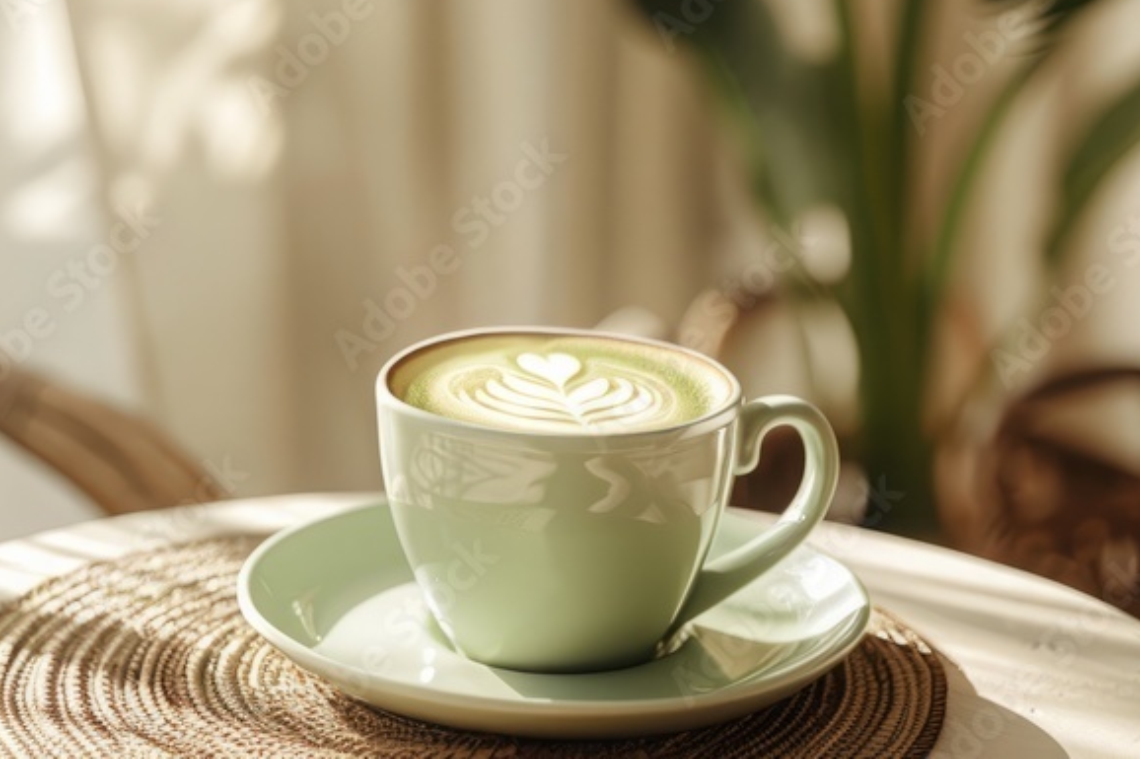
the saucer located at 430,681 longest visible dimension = 14.8 cm
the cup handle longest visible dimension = 6.5 cm
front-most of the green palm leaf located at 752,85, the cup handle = the cup handle
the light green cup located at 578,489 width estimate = 8.2 cm
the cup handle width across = 2.4 cm
